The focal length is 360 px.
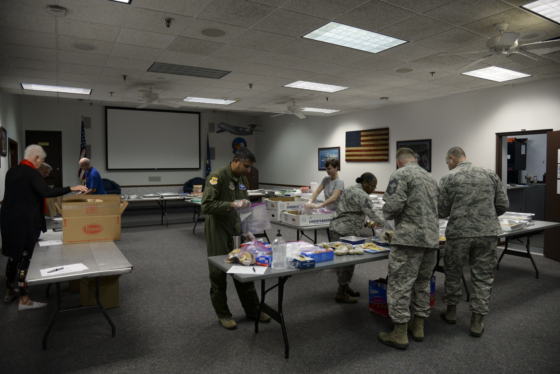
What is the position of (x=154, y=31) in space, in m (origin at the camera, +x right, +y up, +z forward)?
(-1.39, 1.73, 4.01)

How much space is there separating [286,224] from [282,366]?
2.29 meters

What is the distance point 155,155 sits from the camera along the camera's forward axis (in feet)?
38.2

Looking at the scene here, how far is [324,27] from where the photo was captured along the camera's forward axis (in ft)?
13.0

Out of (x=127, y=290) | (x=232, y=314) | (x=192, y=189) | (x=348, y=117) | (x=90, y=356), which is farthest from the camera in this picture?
(x=192, y=189)

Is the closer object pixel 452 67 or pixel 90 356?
pixel 90 356

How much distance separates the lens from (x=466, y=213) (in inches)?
122

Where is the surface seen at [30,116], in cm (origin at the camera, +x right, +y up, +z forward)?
(-692, 194, 999)

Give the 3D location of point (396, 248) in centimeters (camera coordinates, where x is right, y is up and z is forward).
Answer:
(93, -49, 288)

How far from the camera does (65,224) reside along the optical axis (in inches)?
135

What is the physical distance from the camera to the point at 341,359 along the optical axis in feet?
8.72

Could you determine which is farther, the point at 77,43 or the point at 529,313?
the point at 77,43

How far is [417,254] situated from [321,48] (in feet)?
9.71

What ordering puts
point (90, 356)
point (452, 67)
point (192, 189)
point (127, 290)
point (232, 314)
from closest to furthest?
1. point (90, 356)
2. point (232, 314)
3. point (127, 290)
4. point (452, 67)
5. point (192, 189)

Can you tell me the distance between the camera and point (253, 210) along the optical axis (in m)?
3.15

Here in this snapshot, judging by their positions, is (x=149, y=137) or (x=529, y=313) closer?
(x=529, y=313)

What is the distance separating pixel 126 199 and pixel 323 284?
233 inches

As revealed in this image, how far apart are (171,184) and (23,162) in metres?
8.57

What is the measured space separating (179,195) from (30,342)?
21.8ft

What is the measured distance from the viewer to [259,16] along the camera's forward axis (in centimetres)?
363

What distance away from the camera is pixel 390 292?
9.45ft

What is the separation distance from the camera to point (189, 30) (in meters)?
3.99

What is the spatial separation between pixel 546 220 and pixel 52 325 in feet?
21.8
